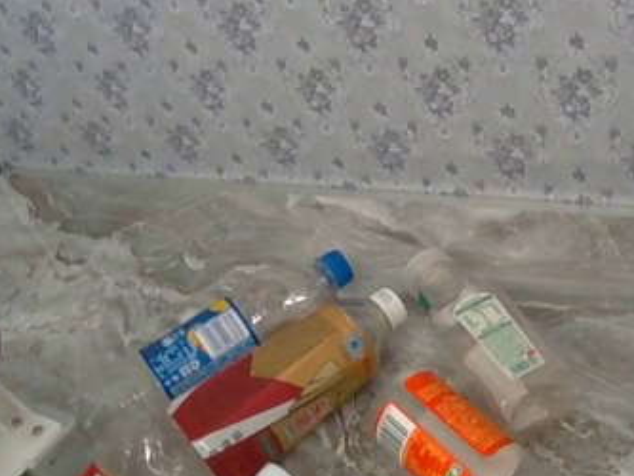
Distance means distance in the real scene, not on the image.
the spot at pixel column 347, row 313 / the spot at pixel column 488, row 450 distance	6.2 in.
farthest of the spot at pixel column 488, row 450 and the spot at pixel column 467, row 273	The spot at pixel column 467, row 273.
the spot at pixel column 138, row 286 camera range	27.7 in.
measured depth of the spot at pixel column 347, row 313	21.3 in.
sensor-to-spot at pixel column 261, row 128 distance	29.3 in.
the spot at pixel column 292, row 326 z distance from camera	20.8 in.
